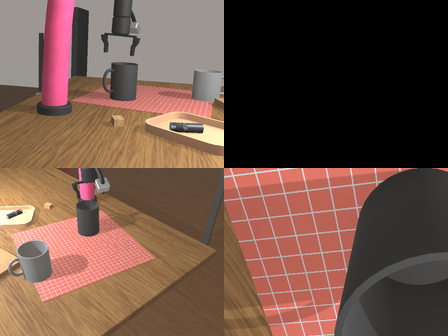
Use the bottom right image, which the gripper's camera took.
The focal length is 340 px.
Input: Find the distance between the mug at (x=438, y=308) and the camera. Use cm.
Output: 21.5 centimeters.
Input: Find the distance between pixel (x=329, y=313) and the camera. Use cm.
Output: 27.1 centimeters.
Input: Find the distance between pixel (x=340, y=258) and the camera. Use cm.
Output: 24.7 centimeters.
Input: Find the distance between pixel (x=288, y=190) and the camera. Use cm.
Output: 23.0 centimeters.
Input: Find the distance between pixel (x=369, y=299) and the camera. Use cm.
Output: 20.3 centimeters.
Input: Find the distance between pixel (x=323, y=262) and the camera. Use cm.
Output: 25.1 centimeters.
